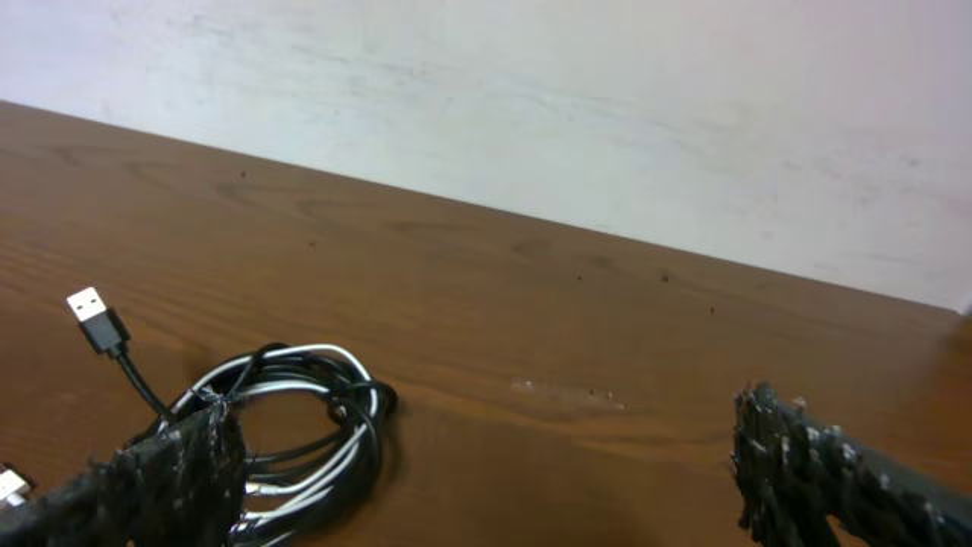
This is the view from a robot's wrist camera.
Compared with the jaws, the black plug @ <91, 316> is off to the left.
Looking down the gripper's axis, the fingertips are behind the black plug @ <91, 316> by 0.132 metres.
